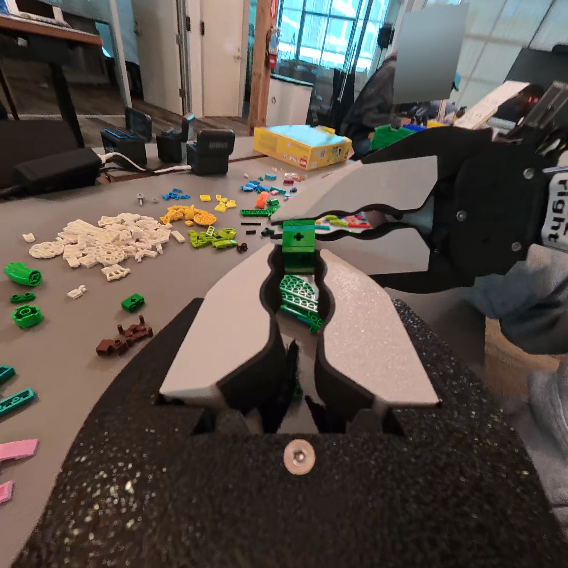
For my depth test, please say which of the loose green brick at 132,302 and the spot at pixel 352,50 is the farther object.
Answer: The spot at pixel 352,50
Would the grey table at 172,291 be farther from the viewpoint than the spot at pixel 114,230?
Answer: No
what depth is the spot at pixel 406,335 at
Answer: Approximately 7.9 centimetres
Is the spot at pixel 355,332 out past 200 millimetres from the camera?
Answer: No
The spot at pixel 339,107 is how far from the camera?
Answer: Approximately 184.8 centimetres
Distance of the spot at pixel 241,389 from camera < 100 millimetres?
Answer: Yes
